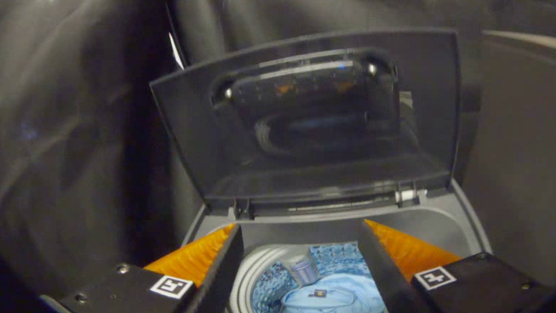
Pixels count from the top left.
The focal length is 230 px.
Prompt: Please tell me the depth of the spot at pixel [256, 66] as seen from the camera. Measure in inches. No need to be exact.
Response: roughly 9 inches

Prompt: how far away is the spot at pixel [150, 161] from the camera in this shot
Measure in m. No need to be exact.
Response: roughly 0.34 metres

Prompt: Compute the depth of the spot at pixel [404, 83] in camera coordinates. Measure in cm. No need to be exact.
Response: roughly 20 centimetres

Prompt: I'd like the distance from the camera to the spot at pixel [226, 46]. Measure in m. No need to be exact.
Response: roughly 0.40 metres

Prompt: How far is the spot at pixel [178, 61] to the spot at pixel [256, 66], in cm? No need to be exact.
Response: roughly 26 centimetres

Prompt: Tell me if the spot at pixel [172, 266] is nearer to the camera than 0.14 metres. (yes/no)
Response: yes

